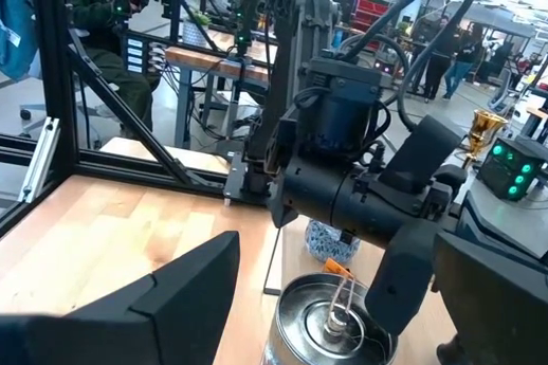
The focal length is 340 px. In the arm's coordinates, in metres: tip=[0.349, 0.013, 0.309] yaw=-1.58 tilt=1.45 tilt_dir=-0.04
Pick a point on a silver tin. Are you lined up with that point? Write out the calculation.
Silver tin: at (325, 338)
Where the gripper would land if it went straight down: below the picture
Error right in the picture ≈ 0.021 m
Error up in the picture ≈ 0.040 m
Picture right, in the arm's axes = (cos(yaw), sin(yaw)) = (cos(-1.58), sin(-1.58)) = (-0.009, -1.000)
Picture up, in the arm's axes = (-sin(yaw), cos(yaw)) = (1.000, -0.009)
Move = error right × picture right + error up × picture up = 0.021 × (-0.009, -1.000) + 0.040 × (1.000, -0.009) = (0.040, -0.021) m
New position = tip + move = (0.349, 0.013) + (0.040, -0.021) = (0.389, -0.008) m
Distance to move = √(0.040² + (-0.021)²) = 0.045 m
Lined up (within 0.02 m)? 0.045 ≥ 0.02, so no
